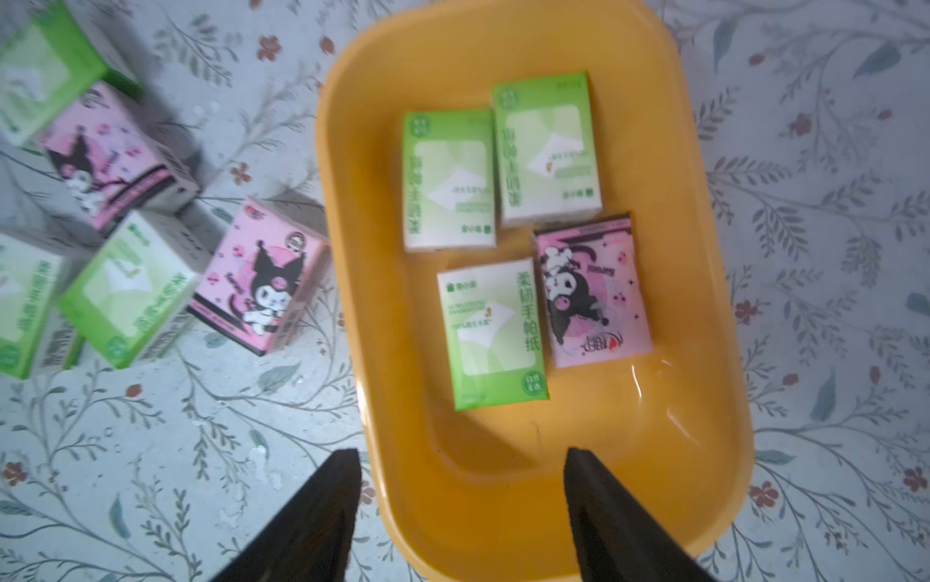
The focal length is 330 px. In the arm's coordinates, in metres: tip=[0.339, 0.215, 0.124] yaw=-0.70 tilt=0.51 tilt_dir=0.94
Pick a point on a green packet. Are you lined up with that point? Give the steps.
Green packet: at (488, 294)
Going straight down, the gripper lands at: (468, 393)
Error right in the picture ≈ 0.011 m
Error up in the picture ≈ 0.051 m
Picture right, in the arm's axes = (cos(yaw), sin(yaw)) = (cos(-0.70), sin(-0.70)) = (0.765, -0.644)
Picture up, in the arm's axes = (-sin(yaw), cos(yaw)) = (0.644, 0.765)
Move = error right × picture right + error up × picture up = 0.011 × (0.765, -0.644) + 0.051 × (0.644, 0.765) = (0.041, 0.032) m
New position = tip + move = (0.339, 0.215) + (0.041, 0.032) = (0.380, 0.247) m
Distance to move = √(0.041² + 0.032²) = 0.052 m
Lined up (within 0.02 m)? 0.052 ≥ 0.02, so no
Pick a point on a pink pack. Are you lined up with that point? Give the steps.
Pink pack: at (598, 328)
Going straight down, the gripper lands at: (468, 393)
Error right in the picture ≈ 0.070 m
Error up in the picture ≈ 0.033 m
Picture right, in the arm's axes = (cos(yaw), sin(yaw)) = (cos(-0.70), sin(-0.70)) = (0.765, -0.644)
Picture up, in the arm's axes = (-sin(yaw), cos(yaw)) = (0.644, 0.765)
Move = error right × picture right + error up × picture up = 0.070 × (0.765, -0.644) + 0.033 × (0.644, 0.765) = (0.075, -0.020) m
New position = tip + move = (0.339, 0.215) + (0.075, -0.020) = (0.414, 0.195) m
Distance to move = √(0.075² + (-0.020)²) = 0.078 m
Lined up (within 0.02 m)? 0.078 ≥ 0.02, so no
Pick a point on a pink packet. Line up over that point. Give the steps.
Pink packet: at (121, 172)
Going straight down, the gripper lands at: (468, 393)
Error right in the picture ≈ -0.203 m
Error up in the picture ≈ 0.114 m
Picture right, in the arm's axes = (cos(yaw), sin(yaw)) = (cos(-0.70), sin(-0.70)) = (0.765, -0.644)
Picture up, in the arm's axes = (-sin(yaw), cos(yaw)) = (0.644, 0.765)
Move = error right × picture right + error up × picture up = -0.203 × (0.765, -0.644) + 0.114 × (0.644, 0.765) = (-0.082, 0.218) m
New position = tip + move = (0.339, 0.215) + (-0.082, 0.218) = (0.257, 0.433) m
Distance to move = √((-0.082)² + 0.218²) = 0.233 m
Lined up before the move (within 0.02 m)? 0.233 ≥ 0.02, so no
